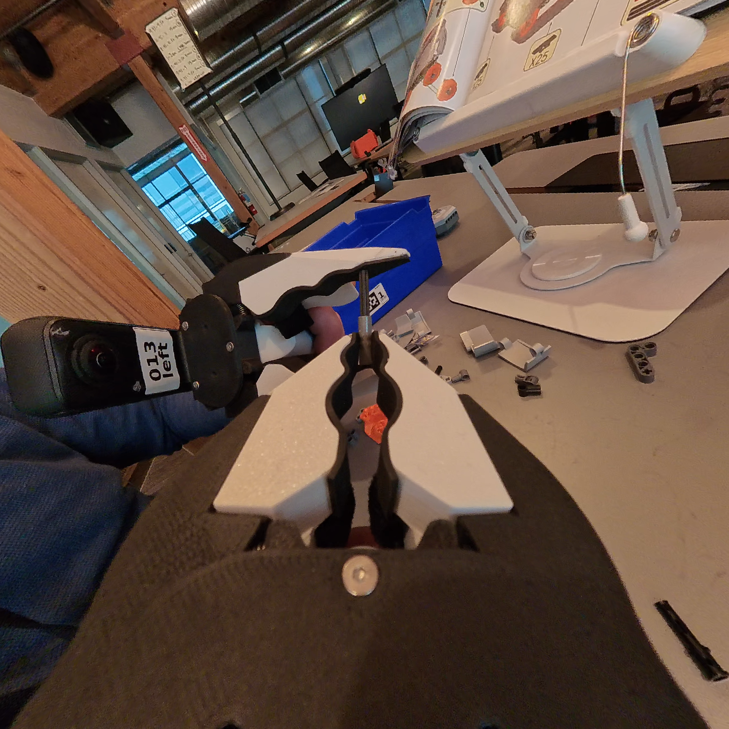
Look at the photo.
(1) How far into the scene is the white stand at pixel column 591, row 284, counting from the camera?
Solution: around 28.9 centimeters
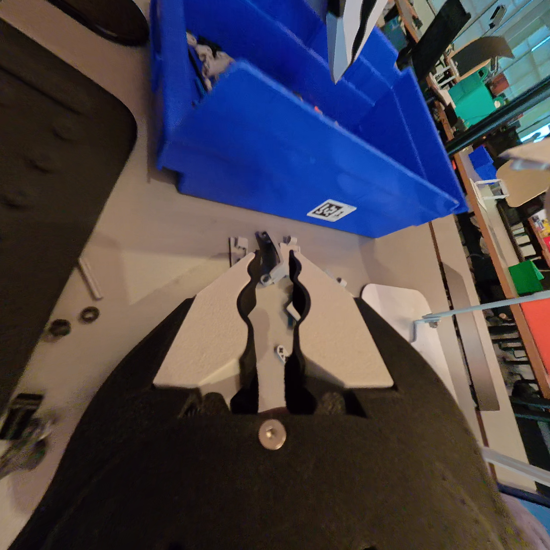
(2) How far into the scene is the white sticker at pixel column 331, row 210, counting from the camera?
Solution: around 22.1 centimeters
